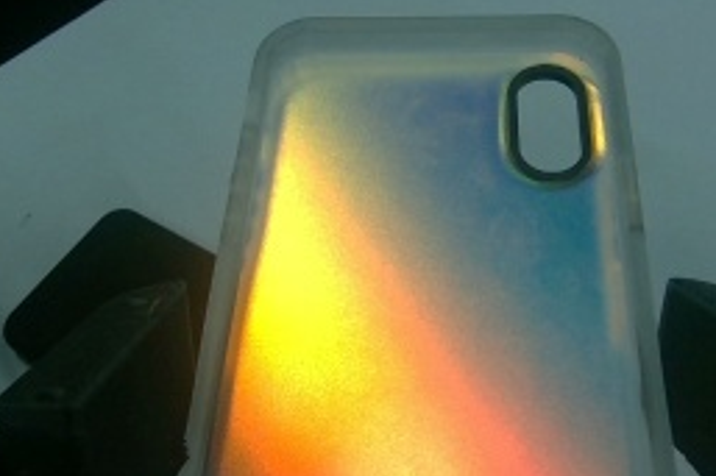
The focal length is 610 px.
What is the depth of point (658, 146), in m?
0.23
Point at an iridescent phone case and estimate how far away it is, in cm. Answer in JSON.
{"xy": [419, 413], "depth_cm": 8.9}
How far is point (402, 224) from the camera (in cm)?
9.8
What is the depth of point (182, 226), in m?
0.27
